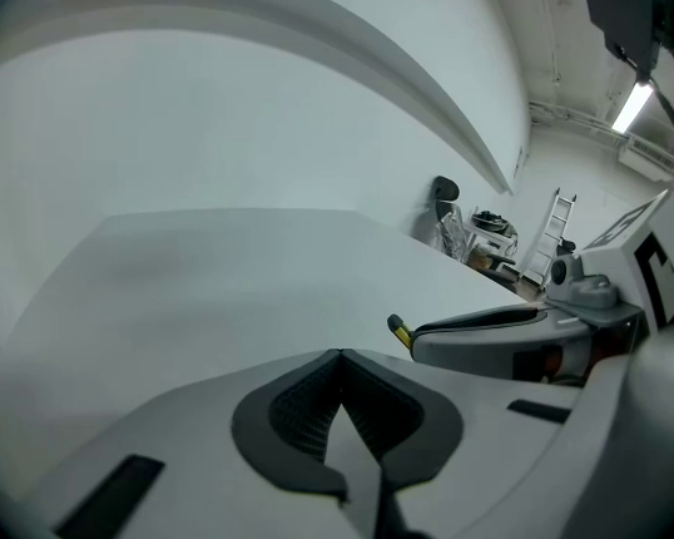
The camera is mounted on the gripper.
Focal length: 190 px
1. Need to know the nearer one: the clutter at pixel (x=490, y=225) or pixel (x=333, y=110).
In the depth comparison of the clutter at pixel (x=490, y=225) and pixel (x=333, y=110), the closer one is pixel (x=333, y=110).
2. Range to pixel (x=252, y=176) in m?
In camera coordinates, pixel (x=252, y=176) has a depth of 0.566m.
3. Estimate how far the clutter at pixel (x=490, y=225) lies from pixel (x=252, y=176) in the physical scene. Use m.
In the real scene, pixel (x=252, y=176) and the clutter at pixel (x=490, y=225) are separated by 2.018m, point to point.
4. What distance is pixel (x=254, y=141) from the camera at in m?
Pixel (x=254, y=141) is at a depth of 0.510m.
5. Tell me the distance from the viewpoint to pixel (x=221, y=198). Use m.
The depth of pixel (x=221, y=198) is 0.544m.
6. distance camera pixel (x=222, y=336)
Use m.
In camera coordinates, pixel (x=222, y=336) has a depth of 0.188m.
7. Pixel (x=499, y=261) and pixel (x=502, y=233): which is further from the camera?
Between pixel (x=499, y=261) and pixel (x=502, y=233), the greater distance from the camera belongs to pixel (x=502, y=233).
